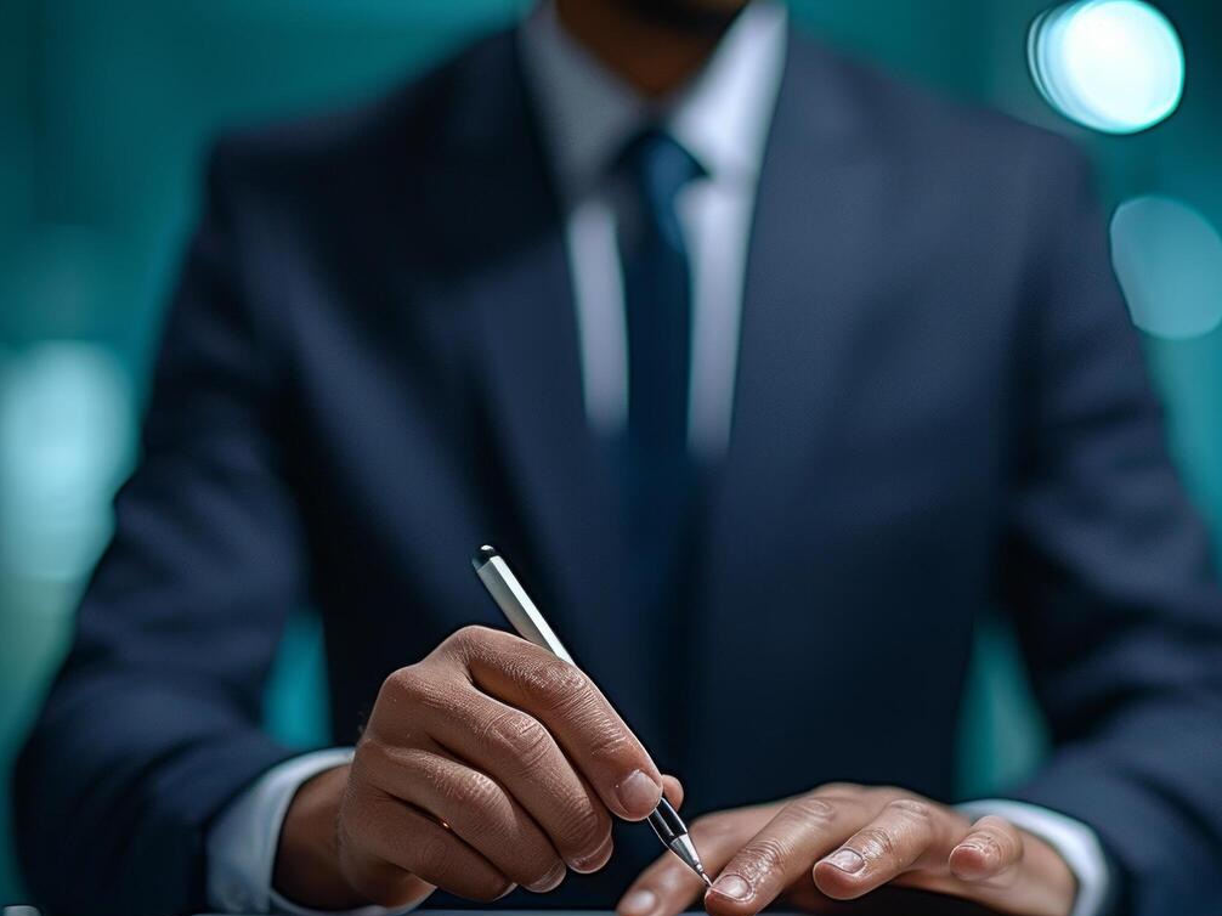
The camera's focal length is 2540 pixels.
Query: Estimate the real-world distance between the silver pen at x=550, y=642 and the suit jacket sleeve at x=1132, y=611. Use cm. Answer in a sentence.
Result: Going straight from the silver pen at x=550, y=642 to the suit jacket sleeve at x=1132, y=611 covers 38.1 cm.
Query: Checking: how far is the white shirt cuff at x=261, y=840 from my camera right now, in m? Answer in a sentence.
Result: The distance from the camera to the white shirt cuff at x=261, y=840 is 0.835 m.
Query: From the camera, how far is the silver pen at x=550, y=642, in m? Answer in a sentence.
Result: The camera is separated from the silver pen at x=550, y=642 by 0.757 m.
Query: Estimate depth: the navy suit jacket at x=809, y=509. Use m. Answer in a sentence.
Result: Relative to the camera, the navy suit jacket at x=809, y=509 sits at a depth of 1.097 m.
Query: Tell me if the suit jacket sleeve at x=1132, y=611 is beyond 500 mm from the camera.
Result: yes
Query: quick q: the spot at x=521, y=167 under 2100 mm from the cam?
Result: yes
